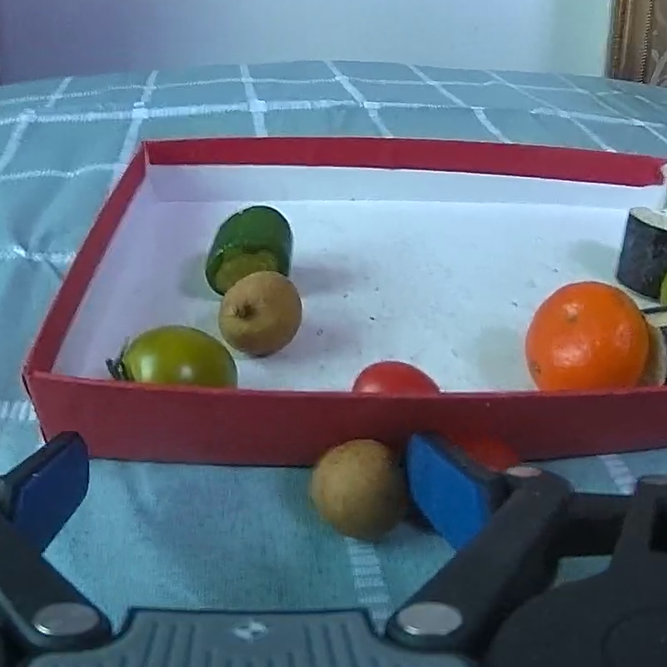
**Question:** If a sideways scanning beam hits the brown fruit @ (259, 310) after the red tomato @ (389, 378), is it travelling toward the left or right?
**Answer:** left

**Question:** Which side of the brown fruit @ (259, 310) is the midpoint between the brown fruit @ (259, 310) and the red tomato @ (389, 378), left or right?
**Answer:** right

